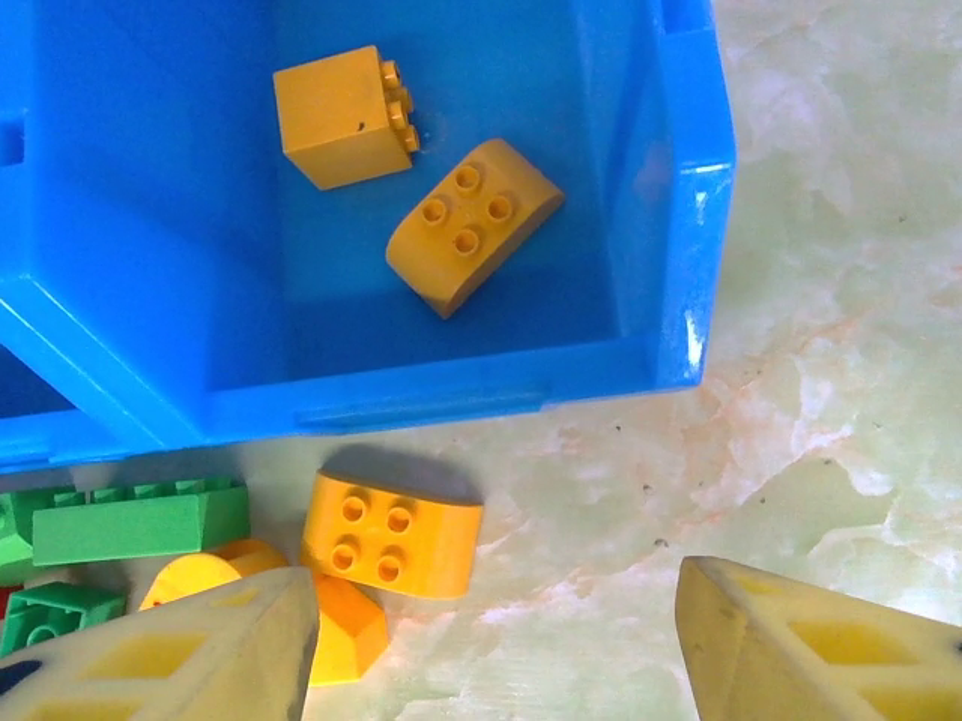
Compared to the square yellow-orange brick @ <349, 134>, does the green brick @ <185, 517> lie to the left or the right in this wrist-camera image?
Answer: Left.
which way does the green brick @ <185, 517> move in the image to get to the square yellow-orange brick @ <349, 134>, up or down?
Answer: Up.
